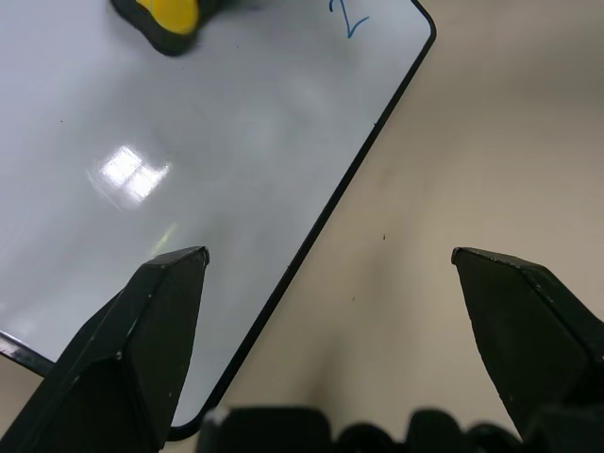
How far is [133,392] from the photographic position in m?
0.061

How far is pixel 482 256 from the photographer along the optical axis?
3.63 inches

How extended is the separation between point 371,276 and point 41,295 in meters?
0.129

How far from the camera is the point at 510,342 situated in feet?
0.255

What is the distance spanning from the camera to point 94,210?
5.29 inches

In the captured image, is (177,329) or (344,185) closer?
(177,329)

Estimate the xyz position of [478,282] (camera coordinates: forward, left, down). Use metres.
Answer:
(0.093, -0.045, 0.014)

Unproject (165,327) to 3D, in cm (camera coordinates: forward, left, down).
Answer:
(7.1, 2.6, 1.9)

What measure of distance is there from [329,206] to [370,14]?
0.406 ft

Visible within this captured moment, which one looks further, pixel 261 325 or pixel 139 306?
pixel 261 325

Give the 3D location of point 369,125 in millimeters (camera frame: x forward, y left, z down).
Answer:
(210, -38, -58)

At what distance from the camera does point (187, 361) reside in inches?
3.36

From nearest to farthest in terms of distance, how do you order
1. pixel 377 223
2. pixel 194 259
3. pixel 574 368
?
pixel 574 368, pixel 194 259, pixel 377 223

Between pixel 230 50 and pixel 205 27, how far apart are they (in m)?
0.014

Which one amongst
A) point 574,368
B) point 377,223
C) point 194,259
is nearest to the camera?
point 574,368

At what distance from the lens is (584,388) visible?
0.060 meters

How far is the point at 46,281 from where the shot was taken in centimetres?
12.3

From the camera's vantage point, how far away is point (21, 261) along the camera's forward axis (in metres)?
0.121

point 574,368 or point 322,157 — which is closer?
point 574,368

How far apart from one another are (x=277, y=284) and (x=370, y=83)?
130 millimetres

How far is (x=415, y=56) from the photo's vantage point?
23.6 cm

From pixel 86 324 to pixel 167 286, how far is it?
15 mm

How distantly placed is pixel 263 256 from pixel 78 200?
2.90 inches
